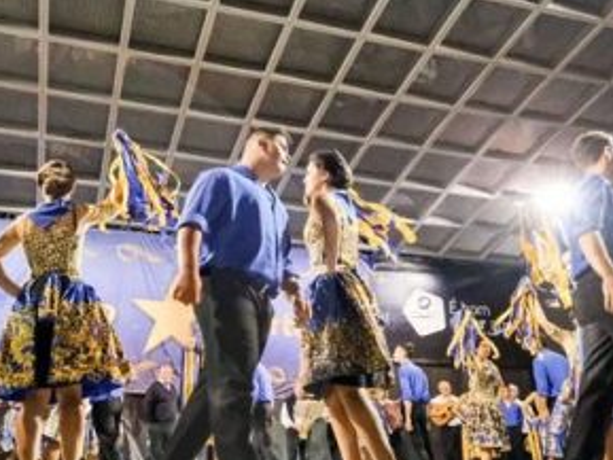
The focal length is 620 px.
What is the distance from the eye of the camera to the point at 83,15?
8862mm

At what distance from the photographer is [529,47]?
10.3 metres

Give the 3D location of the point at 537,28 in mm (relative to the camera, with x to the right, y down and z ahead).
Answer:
(3368, -3007, 9923)

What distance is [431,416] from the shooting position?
492 inches

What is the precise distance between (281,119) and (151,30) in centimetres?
305

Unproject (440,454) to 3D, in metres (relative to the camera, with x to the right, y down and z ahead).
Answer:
(2.45, 4.27, 12.22)

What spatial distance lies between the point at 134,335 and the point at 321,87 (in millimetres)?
5698

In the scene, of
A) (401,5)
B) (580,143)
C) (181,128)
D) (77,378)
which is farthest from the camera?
(181,128)

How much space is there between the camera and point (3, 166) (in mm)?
11774

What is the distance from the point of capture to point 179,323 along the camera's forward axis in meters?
11.8

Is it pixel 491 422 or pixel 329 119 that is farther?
pixel 329 119

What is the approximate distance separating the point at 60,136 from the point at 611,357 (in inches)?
396

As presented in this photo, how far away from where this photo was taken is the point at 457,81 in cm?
1093

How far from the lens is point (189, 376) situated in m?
10.1

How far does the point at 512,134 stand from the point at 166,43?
21.9 ft

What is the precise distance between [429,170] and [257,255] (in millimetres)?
10864

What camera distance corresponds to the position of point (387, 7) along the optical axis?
9.33 meters

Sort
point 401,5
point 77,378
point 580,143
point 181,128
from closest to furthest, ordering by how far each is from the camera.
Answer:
point 77,378 → point 580,143 → point 401,5 → point 181,128

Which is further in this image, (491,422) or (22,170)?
(22,170)

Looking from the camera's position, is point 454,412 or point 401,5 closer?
point 401,5

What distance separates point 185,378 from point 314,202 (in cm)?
759

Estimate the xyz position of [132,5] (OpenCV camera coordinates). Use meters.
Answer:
(-2.49, -3.20, 8.58)

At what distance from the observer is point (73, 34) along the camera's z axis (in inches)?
356
